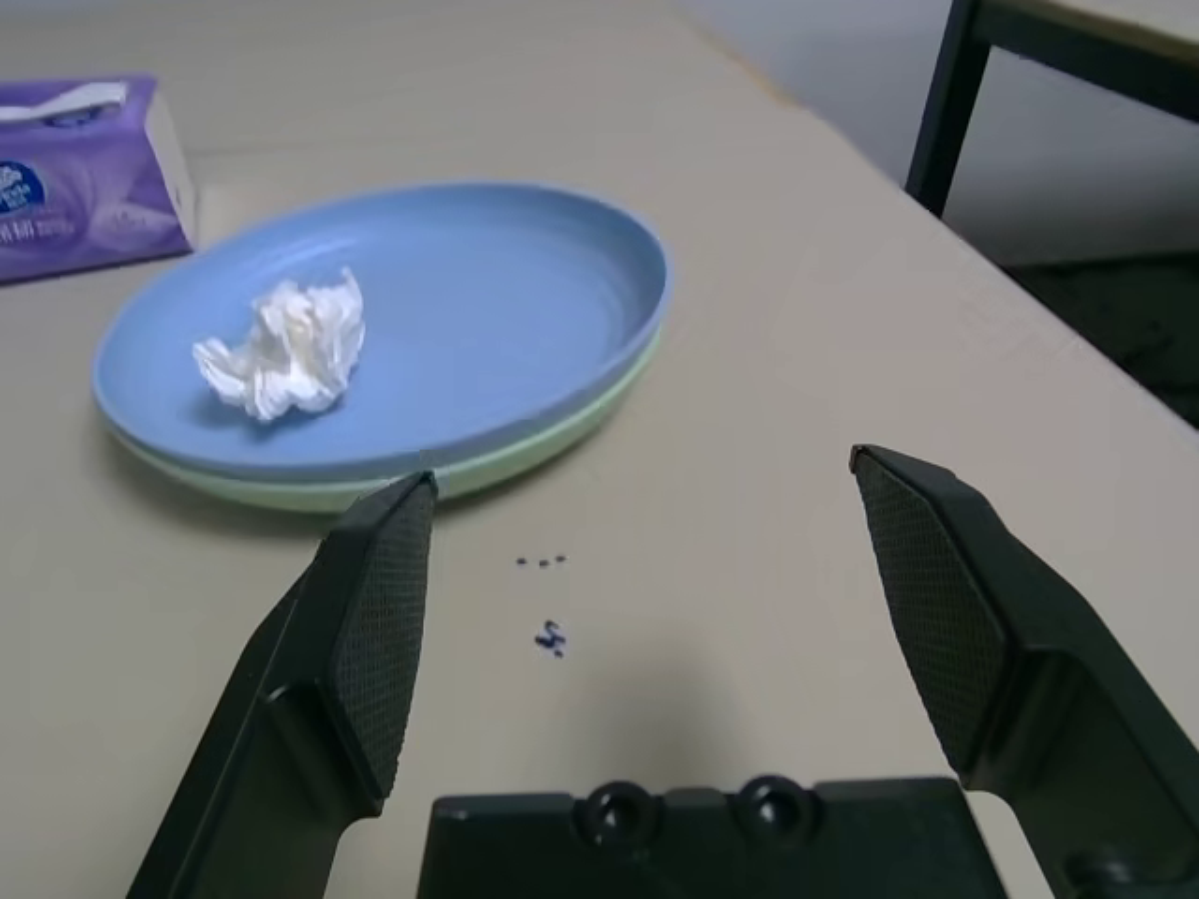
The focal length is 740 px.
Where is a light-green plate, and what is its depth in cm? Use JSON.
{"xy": [459, 478], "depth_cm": 22.0}
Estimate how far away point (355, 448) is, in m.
0.259
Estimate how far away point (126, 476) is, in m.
0.246
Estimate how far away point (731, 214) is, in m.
0.426
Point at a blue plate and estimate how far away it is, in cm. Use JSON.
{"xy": [514, 298], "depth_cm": 32.8}
